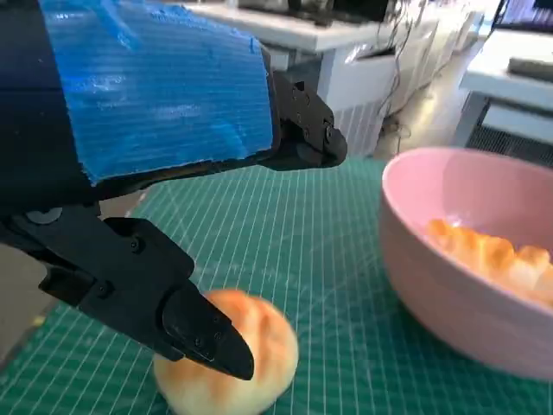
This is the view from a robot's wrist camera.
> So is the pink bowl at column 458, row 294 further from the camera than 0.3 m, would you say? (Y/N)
N
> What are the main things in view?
A black gripper with blue tape, a green gridded mat, a pink bowl and bread-like items.
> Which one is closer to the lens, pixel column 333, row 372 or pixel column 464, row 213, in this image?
pixel column 333, row 372
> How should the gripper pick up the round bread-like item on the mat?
Close the fingers gently around its sides, so that it isn't squashed if it's soft.
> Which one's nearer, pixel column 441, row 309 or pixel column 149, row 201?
pixel column 441, row 309
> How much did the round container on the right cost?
The photo can't show what it cost, so I can't tell.
